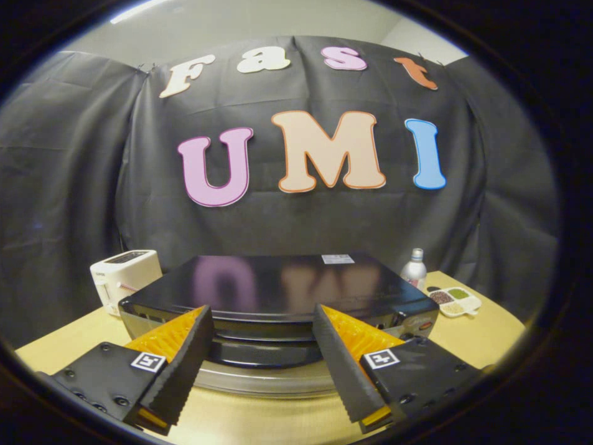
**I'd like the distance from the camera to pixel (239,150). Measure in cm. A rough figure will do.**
about 63 cm

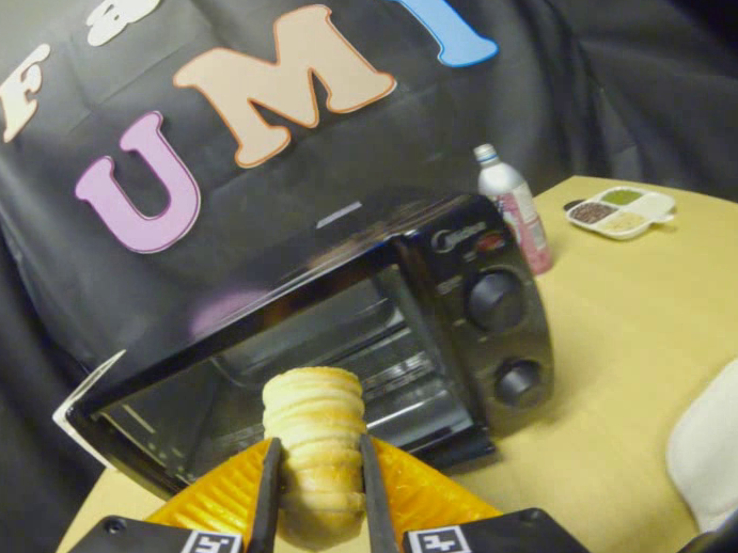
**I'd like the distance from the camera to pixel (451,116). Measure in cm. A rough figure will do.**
about 62 cm

